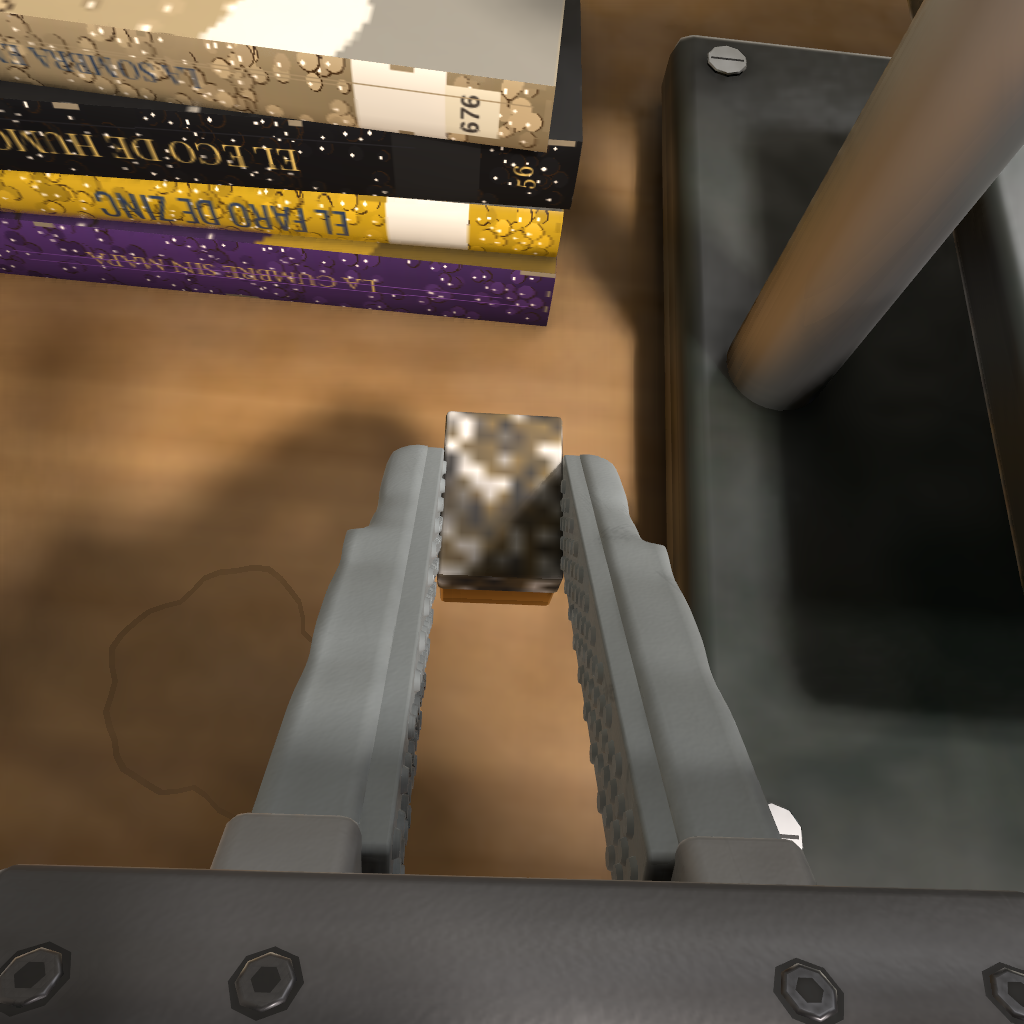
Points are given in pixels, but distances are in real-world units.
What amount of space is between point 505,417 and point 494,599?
0.039 m

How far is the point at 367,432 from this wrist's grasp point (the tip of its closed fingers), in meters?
0.112

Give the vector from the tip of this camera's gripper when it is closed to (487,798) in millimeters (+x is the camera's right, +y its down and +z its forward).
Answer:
(-5, 88, 57)

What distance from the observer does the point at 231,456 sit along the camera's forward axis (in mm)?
261

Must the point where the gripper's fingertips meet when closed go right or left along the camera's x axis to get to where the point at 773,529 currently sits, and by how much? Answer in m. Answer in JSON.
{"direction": "right", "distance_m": 0.079}

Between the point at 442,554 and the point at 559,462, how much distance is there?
0.103ft

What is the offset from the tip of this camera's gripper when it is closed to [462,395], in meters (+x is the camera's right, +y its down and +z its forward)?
(-0.015, -0.035, 0.108)

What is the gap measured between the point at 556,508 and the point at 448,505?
0.022 metres

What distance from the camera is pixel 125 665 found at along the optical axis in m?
0.233

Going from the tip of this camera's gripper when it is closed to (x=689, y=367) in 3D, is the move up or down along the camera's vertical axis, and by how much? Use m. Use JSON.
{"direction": "up", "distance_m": 0.041}

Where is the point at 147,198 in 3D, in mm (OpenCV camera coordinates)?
(-114, -98, 245)

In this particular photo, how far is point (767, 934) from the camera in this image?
5.8 cm

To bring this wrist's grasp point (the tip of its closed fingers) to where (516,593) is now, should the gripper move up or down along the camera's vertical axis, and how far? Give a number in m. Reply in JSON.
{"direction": "down", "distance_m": 0.022}

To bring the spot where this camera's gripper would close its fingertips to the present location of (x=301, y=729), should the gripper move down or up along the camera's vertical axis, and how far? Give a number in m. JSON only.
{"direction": "down", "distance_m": 0.030}

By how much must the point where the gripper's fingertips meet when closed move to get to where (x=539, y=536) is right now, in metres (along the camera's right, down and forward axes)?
(0.008, 0.010, -0.012)

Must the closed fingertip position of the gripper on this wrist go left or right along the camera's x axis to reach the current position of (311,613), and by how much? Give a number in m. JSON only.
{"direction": "left", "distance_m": 0.060}

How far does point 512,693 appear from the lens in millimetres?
237

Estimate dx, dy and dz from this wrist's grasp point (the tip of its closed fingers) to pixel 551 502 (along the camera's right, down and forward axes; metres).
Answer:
(0.010, 0.004, -0.009)

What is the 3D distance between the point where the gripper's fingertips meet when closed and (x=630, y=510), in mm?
104

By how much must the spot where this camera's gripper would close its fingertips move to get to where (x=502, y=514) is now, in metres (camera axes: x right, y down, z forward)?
(0.000, 0.006, -0.011)
